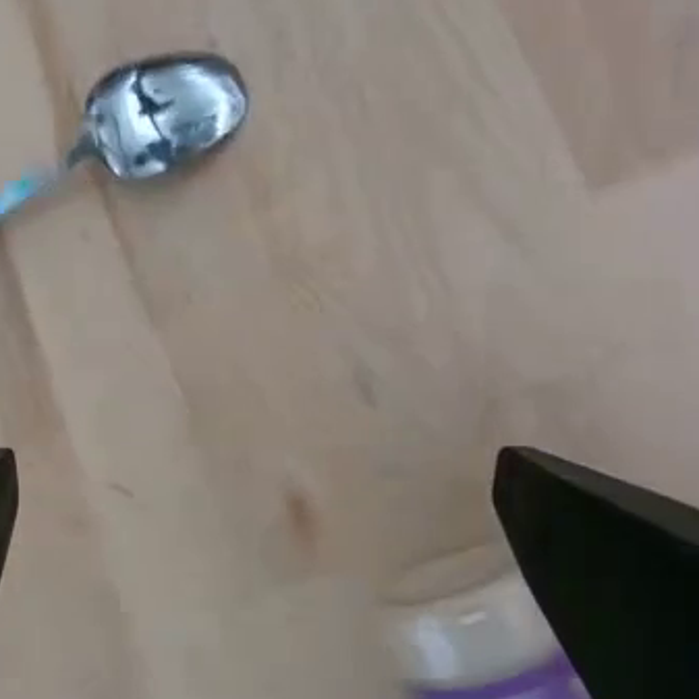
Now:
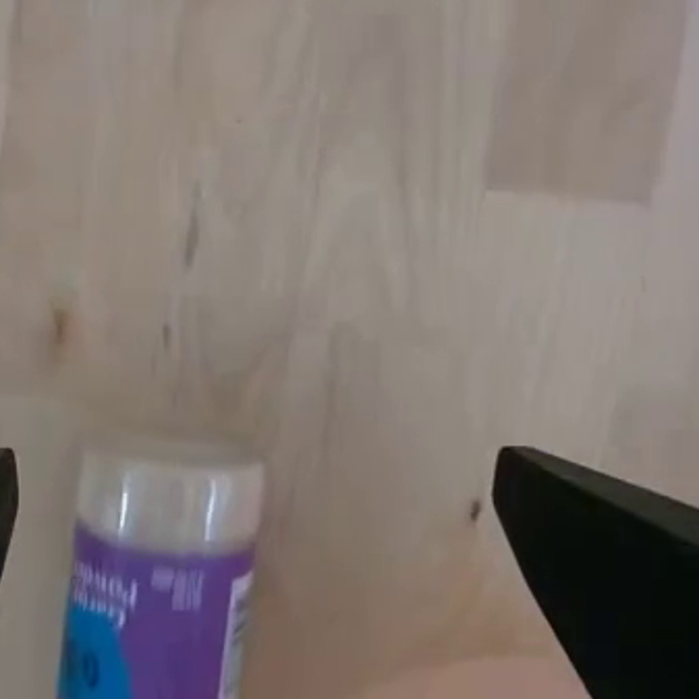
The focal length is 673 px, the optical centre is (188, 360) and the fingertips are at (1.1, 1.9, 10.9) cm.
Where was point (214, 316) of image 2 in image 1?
[424, 431]
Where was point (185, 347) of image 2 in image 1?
[412, 472]
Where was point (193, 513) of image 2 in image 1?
[503, 630]
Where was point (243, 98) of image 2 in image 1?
[342, 257]
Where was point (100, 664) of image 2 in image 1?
out of view
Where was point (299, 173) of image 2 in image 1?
[426, 288]
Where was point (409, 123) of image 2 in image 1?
[489, 190]
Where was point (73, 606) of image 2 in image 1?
out of view
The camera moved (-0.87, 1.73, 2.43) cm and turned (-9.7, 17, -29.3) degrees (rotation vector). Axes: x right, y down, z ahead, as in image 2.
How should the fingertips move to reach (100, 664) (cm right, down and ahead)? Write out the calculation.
Same point in image 1: out of view, so can't triangulate
Depth by eye ≈ 15.5 cm
Right of the camera = (x − centre x) × depth / focal length = (100 − 188) × 15.5 / 673 = -2.0 cm
Down from the camera = (y − centre y) × depth / focal length = (664 − 360) × 15.5 / 673 = 7.0 cm
Offset = (right, down, depth) − fingertips = (-2.0, 7.0, 15.5) − (1.1, 1.9, 10.9) = (-3.1, 5.1, 4.6) cm
Would closing now pinch that exact spot? no
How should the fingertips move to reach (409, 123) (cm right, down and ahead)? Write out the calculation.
Same point in image 1: (489, 190)
Lens distortion: small
With the camera's turn undone = (489, 190) rotated by (9.7, -17, 29.3) degrees = (354, 205)
Shift in y = 205 − 123 = 82 px
Pixels from centre = 205 − 360 = -155 px
Depth = (focal length × move down − pixels from centre × move ahead) / shift = (673 × 1.73 − (-155) × 2.43) / 82 = (1164.29 − (-376.65)) / 82 = 1540.94 / 82 = 18.8 cm
Right of the camera = (x − centre x) × depth / focal length = (409 − 188) × 18.8 / 673 = 6.2 cm
Down from the camera = (y − centre y) × depth / focal length = (123 − 360) × 18.8 / 673 = -6.6 cm
Offset = (right, down, depth) − fingertips = (6.2, -6.6, 18.8) − (1.1, 1.9, 10.9) = (5.1, -8.5, 7.9) cm
Would closing now pinch that exact spot? no
